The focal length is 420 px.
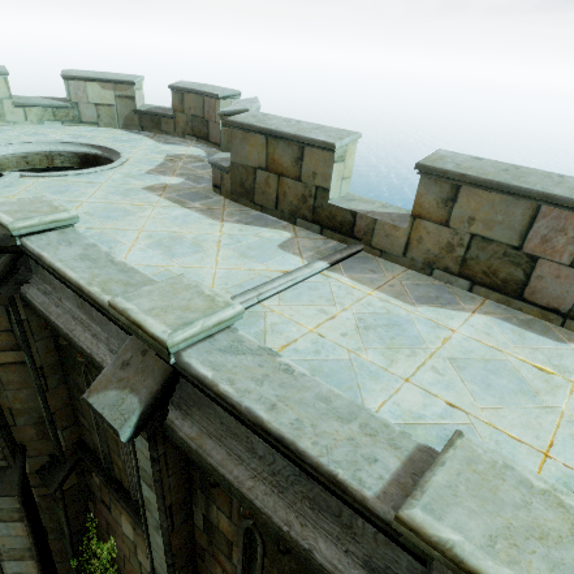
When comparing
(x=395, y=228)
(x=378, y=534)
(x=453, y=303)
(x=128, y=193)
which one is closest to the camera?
(x=378, y=534)

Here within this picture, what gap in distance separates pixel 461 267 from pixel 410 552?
3.96 m

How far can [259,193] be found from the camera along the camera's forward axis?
772 cm

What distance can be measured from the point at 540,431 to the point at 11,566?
10.7 meters

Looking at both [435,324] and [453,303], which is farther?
[453,303]

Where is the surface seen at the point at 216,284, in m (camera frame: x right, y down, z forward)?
(-0.89, -0.02, 5.28)

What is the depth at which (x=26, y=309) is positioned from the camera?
651 cm

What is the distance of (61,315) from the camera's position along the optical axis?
5.65 m

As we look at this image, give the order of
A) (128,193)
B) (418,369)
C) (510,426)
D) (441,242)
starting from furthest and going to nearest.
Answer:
(128,193) > (441,242) > (418,369) > (510,426)

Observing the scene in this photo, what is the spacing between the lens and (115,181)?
879 cm

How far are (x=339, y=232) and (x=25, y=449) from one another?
24.0 feet

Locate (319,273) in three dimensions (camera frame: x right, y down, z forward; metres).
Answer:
(0.45, -0.16, 5.79)

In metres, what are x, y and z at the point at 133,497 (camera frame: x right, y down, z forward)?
(-2.70, 3.72, 7.04)

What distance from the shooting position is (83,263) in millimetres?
5133

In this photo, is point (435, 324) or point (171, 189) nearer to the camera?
point (435, 324)

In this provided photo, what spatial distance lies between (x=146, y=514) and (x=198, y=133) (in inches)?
425

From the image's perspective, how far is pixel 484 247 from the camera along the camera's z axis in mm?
5381

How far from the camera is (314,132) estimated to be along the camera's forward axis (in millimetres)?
6778

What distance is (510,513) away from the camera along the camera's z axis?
2.34 m

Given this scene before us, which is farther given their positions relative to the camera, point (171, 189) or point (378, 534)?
point (171, 189)

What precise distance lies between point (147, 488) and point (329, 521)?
9.31ft

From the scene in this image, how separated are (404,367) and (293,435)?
1.58 meters

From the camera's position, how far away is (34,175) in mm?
8537
